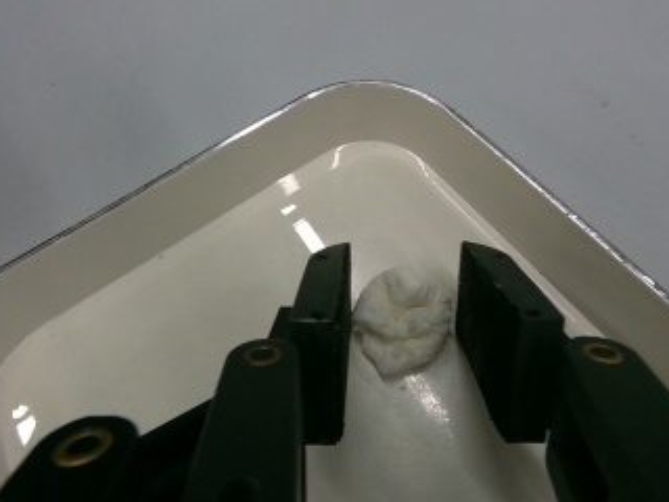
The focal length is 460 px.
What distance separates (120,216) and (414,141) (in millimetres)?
83

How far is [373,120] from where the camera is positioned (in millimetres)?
136

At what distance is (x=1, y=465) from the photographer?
0.110 meters

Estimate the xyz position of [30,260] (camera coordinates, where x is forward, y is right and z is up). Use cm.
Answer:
(11.6, -7.4, -0.2)

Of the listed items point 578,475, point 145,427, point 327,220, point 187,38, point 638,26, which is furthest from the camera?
point 187,38

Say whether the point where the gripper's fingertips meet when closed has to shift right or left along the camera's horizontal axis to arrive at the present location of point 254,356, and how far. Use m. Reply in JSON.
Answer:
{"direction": "left", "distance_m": 0.029}

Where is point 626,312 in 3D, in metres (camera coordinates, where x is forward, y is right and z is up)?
(0.098, 0.066, -0.014)

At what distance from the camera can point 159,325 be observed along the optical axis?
0.122 m

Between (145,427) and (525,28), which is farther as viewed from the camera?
(525,28)

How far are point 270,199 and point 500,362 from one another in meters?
0.085

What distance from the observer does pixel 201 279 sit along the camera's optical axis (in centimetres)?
12.7

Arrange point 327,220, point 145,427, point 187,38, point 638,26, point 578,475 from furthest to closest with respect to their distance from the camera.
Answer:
point 187,38
point 638,26
point 327,220
point 145,427
point 578,475

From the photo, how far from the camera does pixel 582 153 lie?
13.2cm

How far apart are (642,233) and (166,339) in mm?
129

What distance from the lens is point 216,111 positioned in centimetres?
15.9

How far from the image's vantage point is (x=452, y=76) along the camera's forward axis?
0.154 m

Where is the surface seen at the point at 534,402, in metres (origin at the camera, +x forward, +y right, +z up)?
(0.069, 0.031, -0.024)

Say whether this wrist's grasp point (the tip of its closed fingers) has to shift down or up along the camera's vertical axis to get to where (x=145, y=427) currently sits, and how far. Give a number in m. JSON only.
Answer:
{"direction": "down", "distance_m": 0.035}

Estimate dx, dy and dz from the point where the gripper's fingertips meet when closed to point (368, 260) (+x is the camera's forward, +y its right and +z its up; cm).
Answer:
(1.0, -0.8, 0.4)

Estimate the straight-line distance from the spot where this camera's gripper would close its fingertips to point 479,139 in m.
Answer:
0.041

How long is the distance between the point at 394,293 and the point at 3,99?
0.548ft

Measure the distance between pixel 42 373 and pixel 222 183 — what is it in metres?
0.066

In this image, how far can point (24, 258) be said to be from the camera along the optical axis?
116 mm

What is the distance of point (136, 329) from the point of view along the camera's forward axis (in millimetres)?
122

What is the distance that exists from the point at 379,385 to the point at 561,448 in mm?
48

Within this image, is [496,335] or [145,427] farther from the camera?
[145,427]
